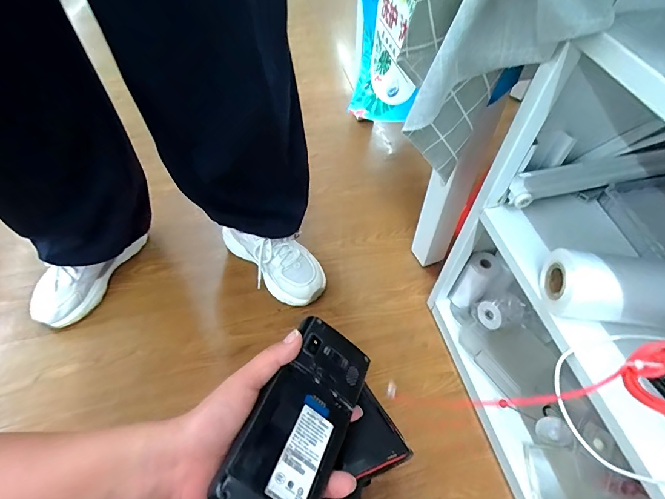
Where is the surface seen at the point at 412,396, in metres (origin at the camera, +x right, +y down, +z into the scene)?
(0.135, 0.249, 0.649)

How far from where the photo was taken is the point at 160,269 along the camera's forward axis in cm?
79.8

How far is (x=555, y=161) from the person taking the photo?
1.478 feet

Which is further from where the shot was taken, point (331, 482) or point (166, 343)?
point (166, 343)

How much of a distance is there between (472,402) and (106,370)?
2.050 feet

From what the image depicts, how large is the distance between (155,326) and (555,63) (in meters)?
0.708

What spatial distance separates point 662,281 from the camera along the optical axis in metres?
0.380

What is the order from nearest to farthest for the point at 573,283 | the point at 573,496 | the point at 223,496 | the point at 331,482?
1. the point at 223,496
2. the point at 331,482
3. the point at 573,283
4. the point at 573,496

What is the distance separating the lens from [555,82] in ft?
1.147

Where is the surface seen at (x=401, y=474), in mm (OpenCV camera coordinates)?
(104, 339, 579)

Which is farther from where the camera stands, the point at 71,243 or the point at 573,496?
the point at 71,243

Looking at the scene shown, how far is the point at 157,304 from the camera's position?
74.0cm

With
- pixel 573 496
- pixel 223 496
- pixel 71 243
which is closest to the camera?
pixel 223 496

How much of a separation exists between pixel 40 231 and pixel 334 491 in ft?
1.915

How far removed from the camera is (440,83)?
1.150 feet

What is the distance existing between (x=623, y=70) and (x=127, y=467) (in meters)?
0.431

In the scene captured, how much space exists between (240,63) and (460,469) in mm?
627

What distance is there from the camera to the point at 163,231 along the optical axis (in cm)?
83.0

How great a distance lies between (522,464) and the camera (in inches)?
21.42

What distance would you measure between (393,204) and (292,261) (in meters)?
0.299

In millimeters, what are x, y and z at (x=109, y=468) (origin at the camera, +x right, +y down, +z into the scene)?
(-132, 130, 228)

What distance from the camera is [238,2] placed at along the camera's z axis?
1.161 ft
